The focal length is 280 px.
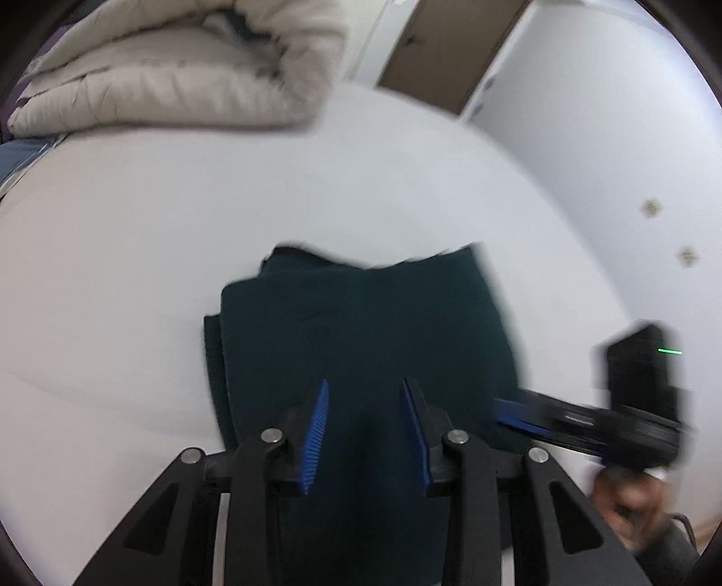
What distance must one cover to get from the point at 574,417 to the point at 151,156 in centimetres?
56.4

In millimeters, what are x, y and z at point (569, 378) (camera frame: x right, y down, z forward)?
(283, 92, 286)

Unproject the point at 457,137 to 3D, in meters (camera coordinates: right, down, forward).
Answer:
(0.356, -0.629, 0.817)

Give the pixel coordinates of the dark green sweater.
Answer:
(366, 343)

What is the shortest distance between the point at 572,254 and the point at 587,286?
0.123 m

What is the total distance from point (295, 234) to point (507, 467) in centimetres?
26.6

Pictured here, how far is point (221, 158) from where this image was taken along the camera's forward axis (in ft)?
1.037

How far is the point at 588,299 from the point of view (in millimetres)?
452

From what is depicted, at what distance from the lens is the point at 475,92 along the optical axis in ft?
5.775

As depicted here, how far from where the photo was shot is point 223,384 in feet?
0.525

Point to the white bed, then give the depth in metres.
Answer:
(136, 280), 0.183 metres

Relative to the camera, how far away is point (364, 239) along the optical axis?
0.992 ft

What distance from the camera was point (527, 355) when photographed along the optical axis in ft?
0.919

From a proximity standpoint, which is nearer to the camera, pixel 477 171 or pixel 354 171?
pixel 354 171

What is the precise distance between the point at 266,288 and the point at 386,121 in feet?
2.350

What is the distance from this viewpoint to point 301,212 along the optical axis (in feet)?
0.969

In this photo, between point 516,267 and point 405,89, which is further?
point 405,89

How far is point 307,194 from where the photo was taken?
320 mm

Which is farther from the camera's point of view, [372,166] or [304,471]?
[372,166]
